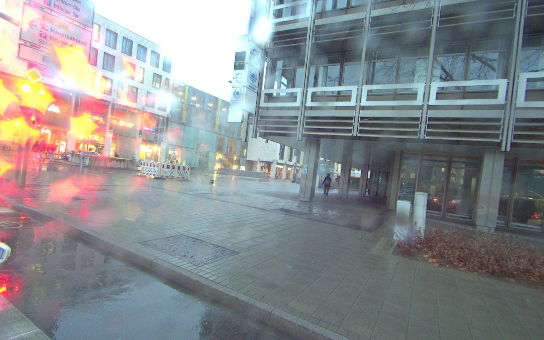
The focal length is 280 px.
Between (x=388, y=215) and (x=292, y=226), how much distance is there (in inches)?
255

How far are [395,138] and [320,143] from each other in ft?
12.2

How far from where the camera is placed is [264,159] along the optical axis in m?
76.9

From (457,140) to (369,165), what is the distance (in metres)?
17.4

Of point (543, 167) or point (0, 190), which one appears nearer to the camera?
point (0, 190)

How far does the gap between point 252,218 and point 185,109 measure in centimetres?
5712

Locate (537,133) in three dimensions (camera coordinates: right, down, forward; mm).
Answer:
(8437, -1347, 8942)

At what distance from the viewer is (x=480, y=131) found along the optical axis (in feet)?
31.5

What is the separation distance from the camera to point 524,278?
5.25 m

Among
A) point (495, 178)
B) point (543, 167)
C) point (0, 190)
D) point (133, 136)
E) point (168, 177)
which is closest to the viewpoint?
point (0, 190)

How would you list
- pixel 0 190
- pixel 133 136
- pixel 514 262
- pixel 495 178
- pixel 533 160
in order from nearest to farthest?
pixel 514 262 → pixel 0 190 → pixel 495 178 → pixel 533 160 → pixel 133 136

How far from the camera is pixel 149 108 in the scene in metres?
50.0

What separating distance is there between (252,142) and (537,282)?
75.7 meters

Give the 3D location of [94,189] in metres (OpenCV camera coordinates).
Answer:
(-6.79, 0.45, 10.64)

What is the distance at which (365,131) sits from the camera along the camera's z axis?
12499 mm

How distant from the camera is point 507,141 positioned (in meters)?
9.26

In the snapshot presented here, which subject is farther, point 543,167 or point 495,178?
point 543,167

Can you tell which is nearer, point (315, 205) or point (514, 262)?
point (514, 262)

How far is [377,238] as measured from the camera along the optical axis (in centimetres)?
724

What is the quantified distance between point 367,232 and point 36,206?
27.9 feet

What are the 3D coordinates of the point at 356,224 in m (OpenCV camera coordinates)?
(2.77, 1.49, 9.32)

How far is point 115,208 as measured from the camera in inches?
290

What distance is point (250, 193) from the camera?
15544 mm
